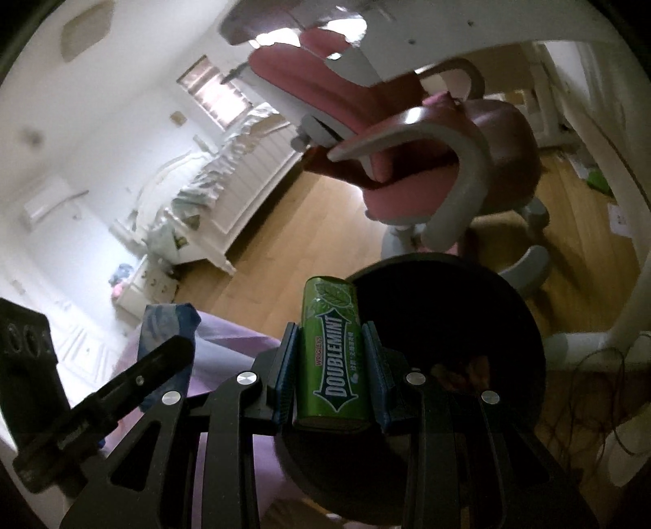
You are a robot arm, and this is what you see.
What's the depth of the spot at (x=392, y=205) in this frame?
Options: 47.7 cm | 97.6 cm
47.7 cm
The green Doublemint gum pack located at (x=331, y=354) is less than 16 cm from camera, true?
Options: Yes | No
Yes
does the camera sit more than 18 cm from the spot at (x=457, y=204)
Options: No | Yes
Yes
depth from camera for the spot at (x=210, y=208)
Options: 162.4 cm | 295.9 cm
162.4 cm
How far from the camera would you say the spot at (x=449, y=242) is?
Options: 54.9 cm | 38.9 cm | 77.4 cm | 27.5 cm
38.9 cm
